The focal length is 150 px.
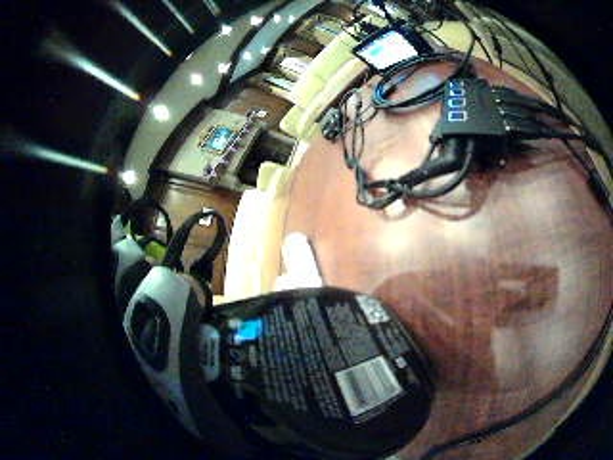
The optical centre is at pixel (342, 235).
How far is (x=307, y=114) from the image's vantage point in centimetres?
128.1

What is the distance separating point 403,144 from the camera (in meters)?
0.133

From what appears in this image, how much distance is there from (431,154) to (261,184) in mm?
1959

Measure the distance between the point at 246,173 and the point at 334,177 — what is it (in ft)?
11.422

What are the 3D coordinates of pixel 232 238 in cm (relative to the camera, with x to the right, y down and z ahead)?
(-136.9, 4.3, 152.3)

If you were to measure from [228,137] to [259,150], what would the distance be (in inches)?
36.00

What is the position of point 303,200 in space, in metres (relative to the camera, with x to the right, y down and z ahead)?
(-0.099, -0.088, 0.353)

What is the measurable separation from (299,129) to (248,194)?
102.9 cm

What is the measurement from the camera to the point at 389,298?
121 mm

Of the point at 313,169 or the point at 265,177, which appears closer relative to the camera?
the point at 313,169

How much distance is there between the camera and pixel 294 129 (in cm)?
130.3

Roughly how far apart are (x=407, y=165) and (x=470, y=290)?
0.121 metres

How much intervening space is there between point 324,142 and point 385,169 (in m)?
0.274

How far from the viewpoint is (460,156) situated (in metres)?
0.066

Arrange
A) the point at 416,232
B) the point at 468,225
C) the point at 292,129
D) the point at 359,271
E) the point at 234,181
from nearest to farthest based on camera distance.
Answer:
the point at 468,225 → the point at 416,232 → the point at 359,271 → the point at 292,129 → the point at 234,181

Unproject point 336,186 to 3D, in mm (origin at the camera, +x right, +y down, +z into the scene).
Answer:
(-11, -79, 232)

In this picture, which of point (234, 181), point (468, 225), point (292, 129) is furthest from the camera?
point (234, 181)

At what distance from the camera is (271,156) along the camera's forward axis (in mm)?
2995

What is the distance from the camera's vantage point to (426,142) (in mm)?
110

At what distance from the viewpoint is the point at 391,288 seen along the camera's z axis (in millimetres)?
122

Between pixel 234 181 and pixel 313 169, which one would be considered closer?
pixel 313 169

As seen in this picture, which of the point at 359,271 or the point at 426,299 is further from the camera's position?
the point at 359,271

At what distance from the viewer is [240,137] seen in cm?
247.4
